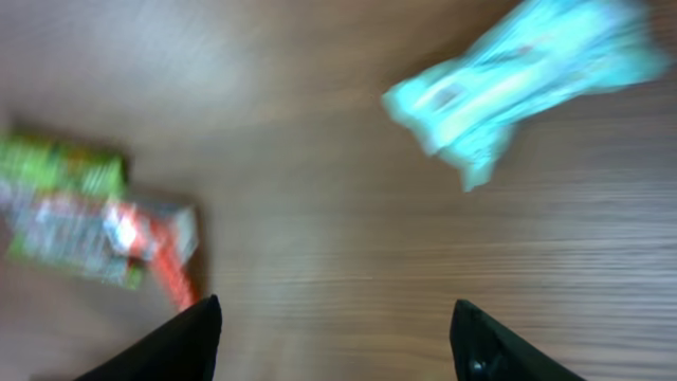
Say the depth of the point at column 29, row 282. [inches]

Roughly 16.9 in.

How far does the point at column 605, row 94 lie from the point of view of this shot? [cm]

20.6 cm or so.

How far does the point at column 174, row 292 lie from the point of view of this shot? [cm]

The depth is 33.9 cm.

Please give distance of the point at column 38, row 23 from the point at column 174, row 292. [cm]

I'd say 25.7 cm.

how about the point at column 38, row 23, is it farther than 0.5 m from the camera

Nope

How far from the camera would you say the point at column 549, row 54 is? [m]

Close to 0.172 m.

